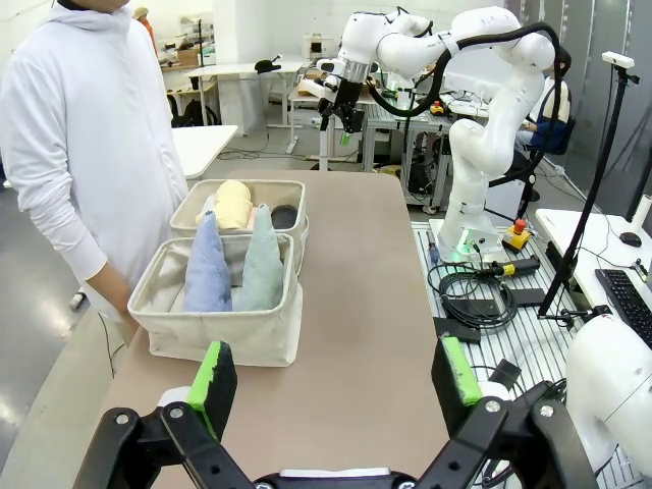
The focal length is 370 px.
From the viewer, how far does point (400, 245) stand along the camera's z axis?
3.007 feet

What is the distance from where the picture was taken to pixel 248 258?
2.116 feet

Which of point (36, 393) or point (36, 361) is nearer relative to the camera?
point (36, 393)

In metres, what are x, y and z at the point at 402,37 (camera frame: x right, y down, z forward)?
(0.174, -0.480, 0.730)

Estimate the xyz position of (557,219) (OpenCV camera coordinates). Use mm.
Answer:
(864, -110, 1189)

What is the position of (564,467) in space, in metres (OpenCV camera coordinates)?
(0.061, 0.056, 0.069)

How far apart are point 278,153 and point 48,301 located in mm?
2643

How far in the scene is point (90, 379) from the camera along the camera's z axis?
148.9cm

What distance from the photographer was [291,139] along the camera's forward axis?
13.106 ft

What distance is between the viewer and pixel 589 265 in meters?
0.98

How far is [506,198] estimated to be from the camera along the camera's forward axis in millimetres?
2307

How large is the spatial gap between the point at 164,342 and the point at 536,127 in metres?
2.96

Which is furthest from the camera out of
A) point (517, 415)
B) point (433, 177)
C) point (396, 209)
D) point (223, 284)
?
point (433, 177)

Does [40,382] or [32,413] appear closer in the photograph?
[32,413]

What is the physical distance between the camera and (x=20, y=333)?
1.63 meters

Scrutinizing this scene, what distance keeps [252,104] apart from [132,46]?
4013 millimetres

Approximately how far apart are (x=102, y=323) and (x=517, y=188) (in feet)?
8.92

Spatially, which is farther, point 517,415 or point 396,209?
point 396,209

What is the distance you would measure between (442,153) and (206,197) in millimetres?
2035

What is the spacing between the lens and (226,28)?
3426 millimetres

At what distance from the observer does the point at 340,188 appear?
115.1 cm

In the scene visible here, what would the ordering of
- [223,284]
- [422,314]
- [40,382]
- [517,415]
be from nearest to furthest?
[517,415] → [223,284] → [422,314] → [40,382]

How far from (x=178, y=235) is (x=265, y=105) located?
4.63 metres
